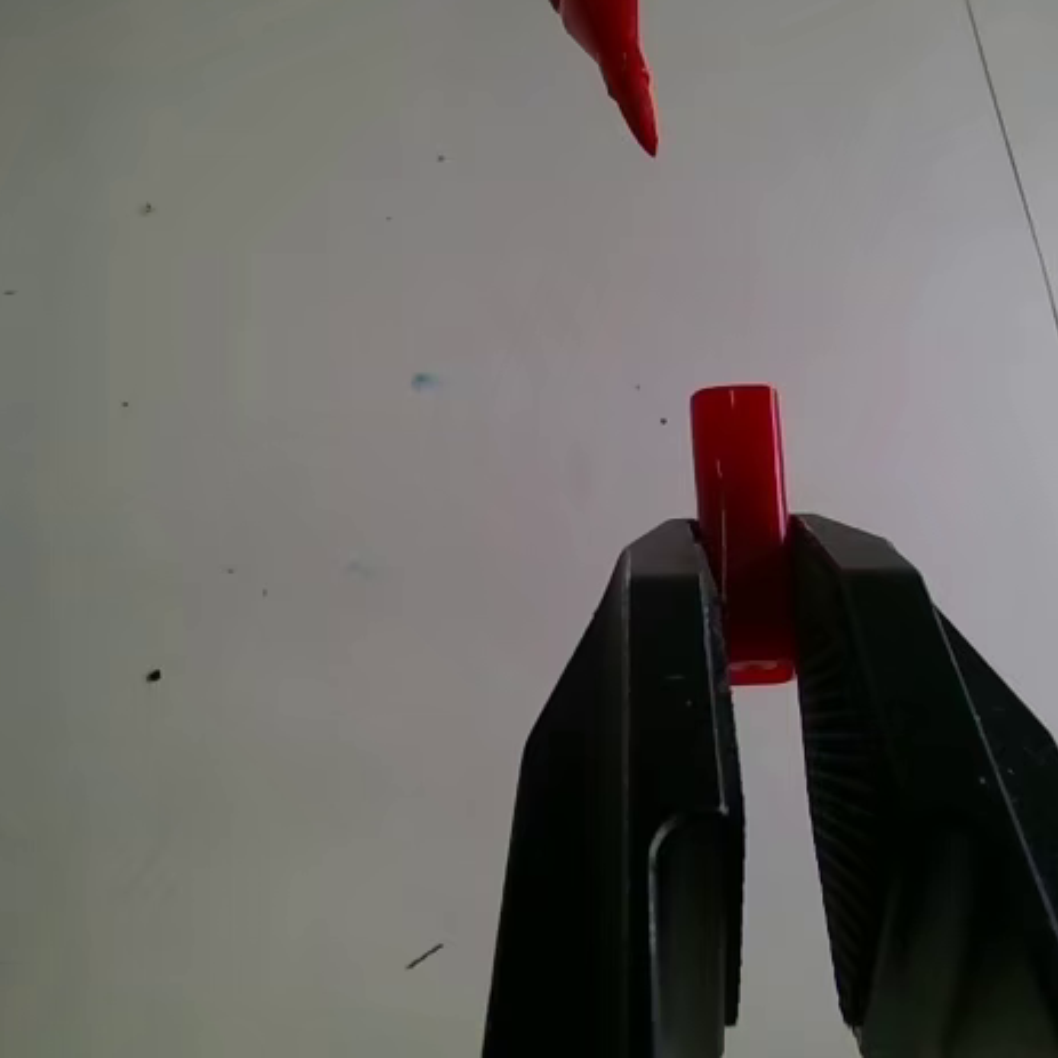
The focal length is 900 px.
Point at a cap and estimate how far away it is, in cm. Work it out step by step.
Pixel: (741, 510)
Endpoints: (733, 384), (756, 685)
Size in pixels = sqrt((756 - 733)^2 + (685 - 384)^2) = 302 px
Actual size ≈ 3.3 cm
Depth = focal length * actual size / size in pixels = 900 * 3.3 / 302 = 9.8 cm
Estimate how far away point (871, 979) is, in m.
0.07
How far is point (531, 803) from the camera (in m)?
0.06
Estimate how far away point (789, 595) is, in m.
0.09
